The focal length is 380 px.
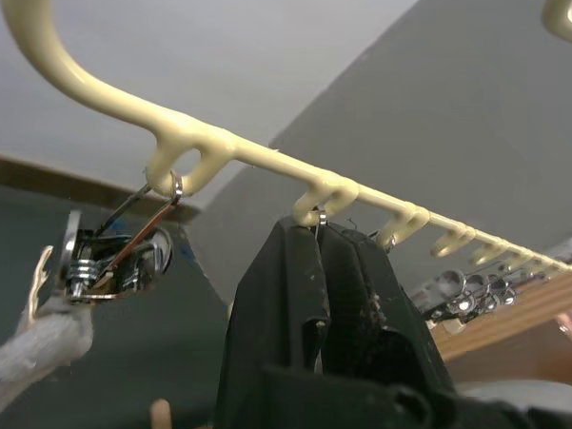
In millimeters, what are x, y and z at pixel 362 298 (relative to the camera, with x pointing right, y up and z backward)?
(14, -15, -68)

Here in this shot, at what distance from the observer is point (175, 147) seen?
0.075 metres

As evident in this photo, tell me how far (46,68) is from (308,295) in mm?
60

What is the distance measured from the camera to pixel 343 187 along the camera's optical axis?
0.092 m

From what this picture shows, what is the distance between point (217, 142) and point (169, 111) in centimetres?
1.1

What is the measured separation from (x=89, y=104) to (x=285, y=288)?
0.048 meters

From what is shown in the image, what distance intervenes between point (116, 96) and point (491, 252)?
0.440ft

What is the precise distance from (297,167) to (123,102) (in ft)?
0.127

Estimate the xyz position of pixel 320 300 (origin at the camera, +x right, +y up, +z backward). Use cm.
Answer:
(0.6, -1.5, -6.6)

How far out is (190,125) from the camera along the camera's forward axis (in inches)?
2.95

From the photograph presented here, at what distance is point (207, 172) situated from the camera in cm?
8.2

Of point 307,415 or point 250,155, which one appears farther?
point 250,155

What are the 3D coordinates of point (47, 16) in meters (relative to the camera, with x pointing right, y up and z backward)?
(-0.041, 0.034, -0.062)

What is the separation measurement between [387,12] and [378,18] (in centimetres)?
2.5

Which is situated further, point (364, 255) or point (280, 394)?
point (364, 255)

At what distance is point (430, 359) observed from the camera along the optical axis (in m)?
0.065

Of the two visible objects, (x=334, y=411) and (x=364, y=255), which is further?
(x=364, y=255)

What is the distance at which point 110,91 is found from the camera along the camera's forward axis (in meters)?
0.067

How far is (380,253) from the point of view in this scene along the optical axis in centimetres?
8.0

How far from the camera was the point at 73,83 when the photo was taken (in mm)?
64

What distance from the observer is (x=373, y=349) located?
6.4 centimetres
